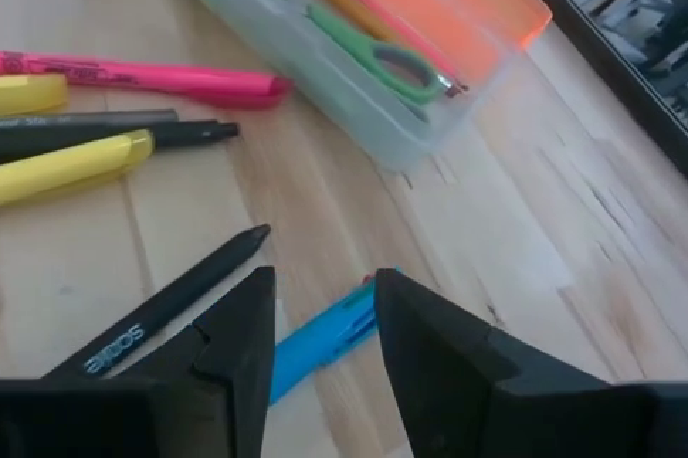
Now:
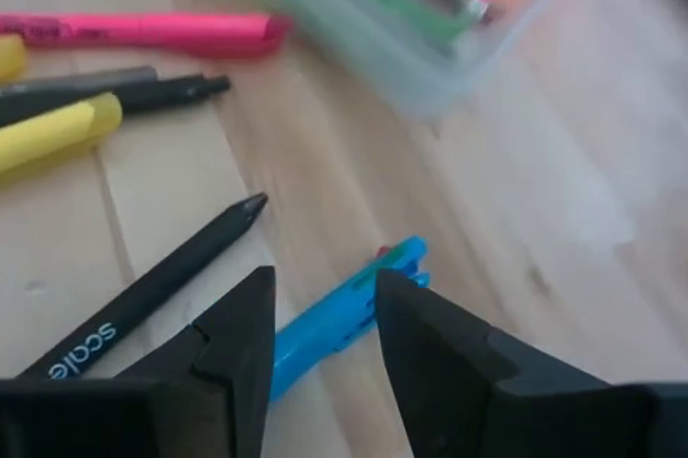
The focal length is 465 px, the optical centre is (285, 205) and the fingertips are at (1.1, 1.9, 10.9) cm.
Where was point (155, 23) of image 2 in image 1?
[177, 74]
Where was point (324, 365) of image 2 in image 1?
[315, 376]
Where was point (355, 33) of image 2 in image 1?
[347, 95]
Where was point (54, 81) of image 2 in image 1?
[92, 116]
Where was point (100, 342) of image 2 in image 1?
[130, 341]
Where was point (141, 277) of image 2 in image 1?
[163, 288]
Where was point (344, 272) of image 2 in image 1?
[333, 297]
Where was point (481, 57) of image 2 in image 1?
[449, 123]
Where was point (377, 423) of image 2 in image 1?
[359, 431]
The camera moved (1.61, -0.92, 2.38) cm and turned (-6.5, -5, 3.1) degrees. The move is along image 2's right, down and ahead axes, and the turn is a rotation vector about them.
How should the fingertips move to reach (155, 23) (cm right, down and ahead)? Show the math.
In image 1: (177, 74)
Lens distortion: small
Corrected for the turn = (177, 74) rotated by (6.5, 5, -3.1) degrees = (207, 23)
Disparity in x = 207 - 155 = 52 px
Pixels from centre = 207 - 285 = -78 px
Depth = (focal length × move right - pixels from centre × move ahead) / disparity = (465 × 1.61 - (-78) × 2.38) / 52 = (748.65 - (-185.64)) / 52 = 934.29 / 52 = 18.0 cm
Right of the camera = (x - centre x) × depth / focal length = (155 - 285) × 18.0 / 465 = -5.0 cm
Down from the camera = (y - centre y) × depth / focal length = (23 - 205) × 18.0 / 465 = -7.0 cm
Offset = (right, down, depth) - fingertips = (-5.0, -7.0, 18.0) - (1.1, 1.9, 10.9) = (-6.1, -8.9, 7.1) cm
Would the fingertips close on that exact spot? no
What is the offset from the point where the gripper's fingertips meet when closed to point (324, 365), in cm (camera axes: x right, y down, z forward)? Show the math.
In image 1: (315, 376)
Lens distortion: small
Corrected for the turn = (315, 376) rotated by (6.5, 5, -3.1) degrees = (362, 317)
Disparity in y = 317 - 365 = -48 px
Pixels from centre = 317 - 205 = 112 px
Depth = (focal length × move down - pixels from centre × move ahead) / disparity = (465 × (-0.92) - 112 × 2.38) / (-48) = (-427.8 - 266.56) / (-48) = -694.36 / (-48) = 14.5 cm
Right of the camera = (x - centre x) × depth / focal length = (324 - 285) × 14.5 / 465 = 1.2 cm
Down from the camera = (y - centre y) × depth / focal length = (365 - 205) × 14.5 / 465 = 5.0 cm
Offset = (right, down, depth) - fingertips = (1.2, 5.0, 14.5) - (1.1, 1.9, 10.9) = (0.1, 3.1, 3.6) cm
Would the fingertips close on that exact spot? no
